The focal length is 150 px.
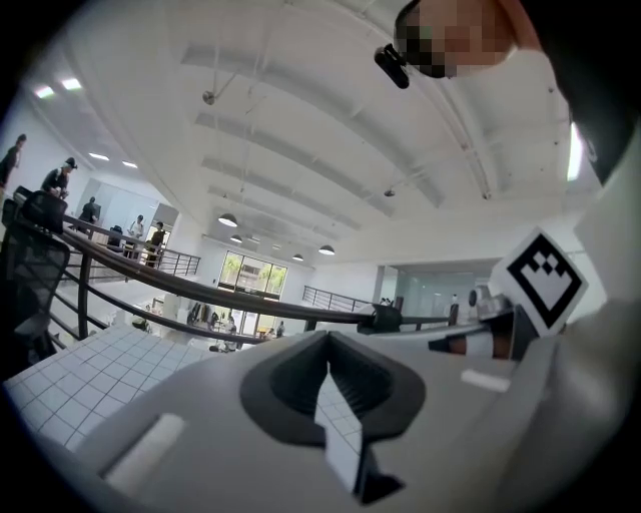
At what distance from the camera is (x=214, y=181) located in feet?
12.894

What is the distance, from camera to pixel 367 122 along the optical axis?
189.8cm

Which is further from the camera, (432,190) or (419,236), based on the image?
(419,236)

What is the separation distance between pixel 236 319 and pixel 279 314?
581.9 cm

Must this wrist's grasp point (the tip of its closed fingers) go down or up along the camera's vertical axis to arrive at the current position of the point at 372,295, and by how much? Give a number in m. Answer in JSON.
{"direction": "down", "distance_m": 1.129}

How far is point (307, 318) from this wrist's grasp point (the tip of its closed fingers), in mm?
780

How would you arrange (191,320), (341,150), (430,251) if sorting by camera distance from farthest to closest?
(191,320) > (430,251) > (341,150)

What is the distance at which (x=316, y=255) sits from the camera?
22.719 ft

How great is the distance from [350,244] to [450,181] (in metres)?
3.812

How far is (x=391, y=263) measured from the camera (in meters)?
4.153

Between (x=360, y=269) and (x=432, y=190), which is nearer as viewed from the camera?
(x=432, y=190)

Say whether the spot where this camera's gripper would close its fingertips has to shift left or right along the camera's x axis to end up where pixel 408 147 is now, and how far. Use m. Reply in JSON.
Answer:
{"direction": "right", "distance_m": 1.490}

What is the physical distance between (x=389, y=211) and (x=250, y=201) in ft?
15.009

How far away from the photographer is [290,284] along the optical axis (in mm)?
6133

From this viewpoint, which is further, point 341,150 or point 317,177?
point 317,177

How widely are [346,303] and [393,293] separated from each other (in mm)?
1611

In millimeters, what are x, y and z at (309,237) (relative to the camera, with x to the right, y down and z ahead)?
(-587, -795, 6454)

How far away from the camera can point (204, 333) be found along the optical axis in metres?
0.586

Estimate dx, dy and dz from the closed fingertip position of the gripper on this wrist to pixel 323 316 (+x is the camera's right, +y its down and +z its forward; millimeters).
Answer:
(-11, 300, 742)

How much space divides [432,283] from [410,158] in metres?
3.787

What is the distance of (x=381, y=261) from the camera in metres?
4.375

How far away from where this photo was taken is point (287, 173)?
3.576 metres

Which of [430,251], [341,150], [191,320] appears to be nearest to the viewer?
[341,150]

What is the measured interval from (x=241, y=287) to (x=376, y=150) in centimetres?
603.6

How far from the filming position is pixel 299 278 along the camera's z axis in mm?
6311

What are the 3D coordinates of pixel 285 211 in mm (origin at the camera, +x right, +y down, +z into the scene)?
(-1355, -1603, 5219)

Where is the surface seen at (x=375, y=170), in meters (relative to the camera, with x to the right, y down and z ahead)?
(1.121, -1.865, 2.933)
